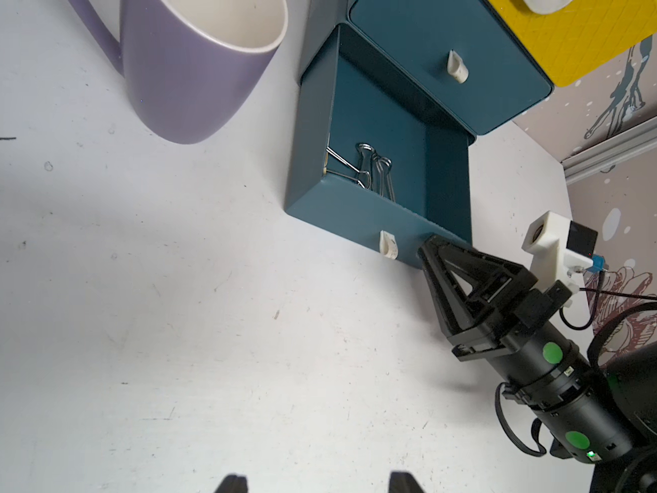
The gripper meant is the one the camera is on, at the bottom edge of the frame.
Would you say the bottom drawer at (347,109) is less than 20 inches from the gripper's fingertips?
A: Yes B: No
A

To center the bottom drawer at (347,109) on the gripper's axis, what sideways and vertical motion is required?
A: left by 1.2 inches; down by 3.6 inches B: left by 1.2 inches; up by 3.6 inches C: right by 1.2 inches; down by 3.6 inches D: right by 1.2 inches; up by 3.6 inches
D

